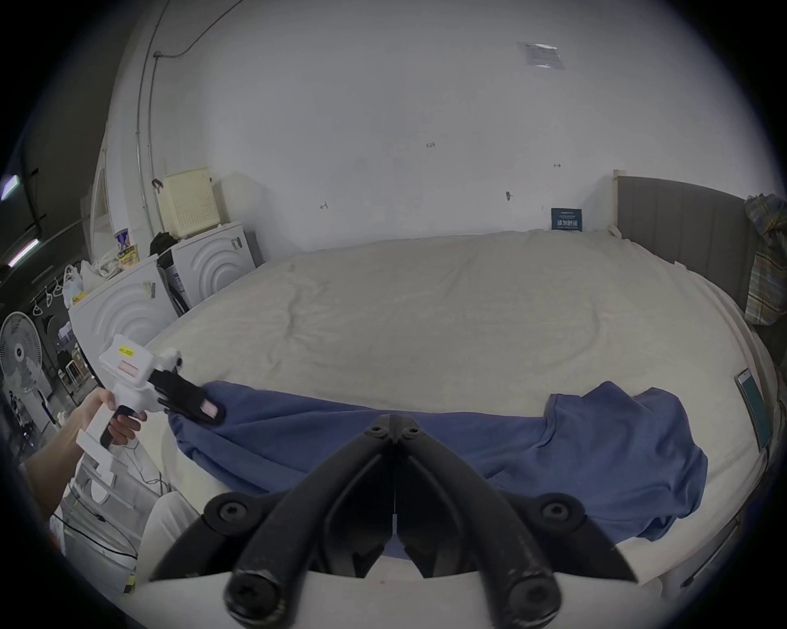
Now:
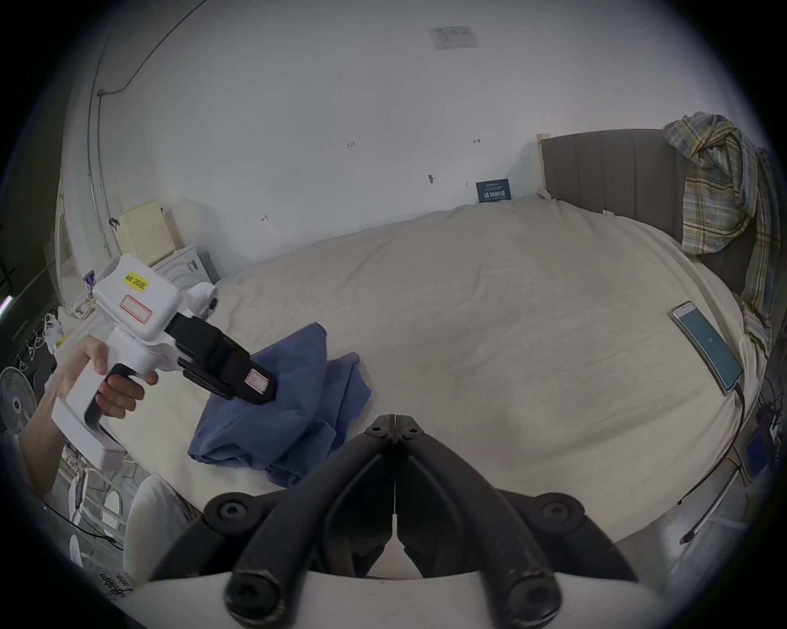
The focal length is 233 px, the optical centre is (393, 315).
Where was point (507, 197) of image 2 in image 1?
[578, 228]
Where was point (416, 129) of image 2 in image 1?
[500, 142]
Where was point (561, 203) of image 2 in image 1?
[635, 245]
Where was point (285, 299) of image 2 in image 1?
[365, 302]
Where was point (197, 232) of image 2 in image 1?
[246, 209]
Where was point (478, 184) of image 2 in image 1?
[553, 210]
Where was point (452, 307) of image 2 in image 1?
[583, 350]
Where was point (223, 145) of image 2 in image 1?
[288, 123]
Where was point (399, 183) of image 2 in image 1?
[475, 194]
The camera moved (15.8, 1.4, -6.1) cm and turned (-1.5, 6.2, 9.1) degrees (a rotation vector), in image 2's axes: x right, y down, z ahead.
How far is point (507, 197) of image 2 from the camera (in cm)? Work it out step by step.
Match in image 1: (578, 228)
Lens distortion: too large to triangulate
Depth by eye ≈ 101.3 cm
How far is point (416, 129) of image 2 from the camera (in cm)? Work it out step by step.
Match in image 1: (500, 142)
Lens distortion: too large to triangulate
Depth by eye ≈ 88.4 cm
